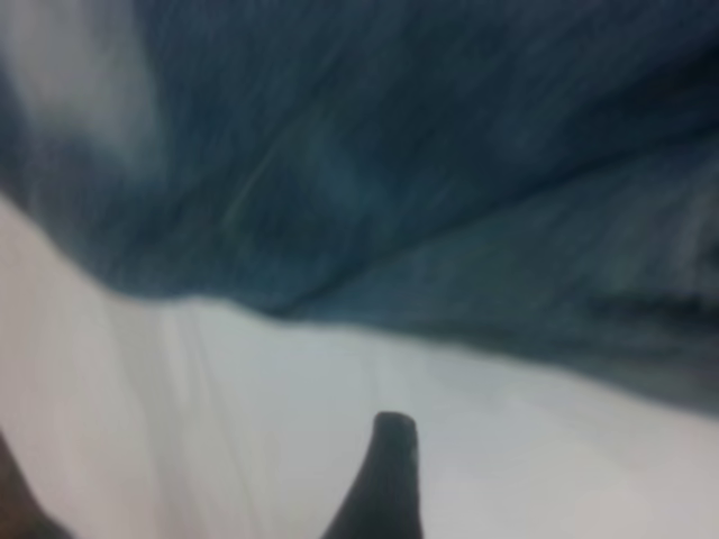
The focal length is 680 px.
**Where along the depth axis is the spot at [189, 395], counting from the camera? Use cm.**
33.6 centimetres

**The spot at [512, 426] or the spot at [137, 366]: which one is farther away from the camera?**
the spot at [137, 366]

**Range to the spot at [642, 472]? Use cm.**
15.6 centimetres

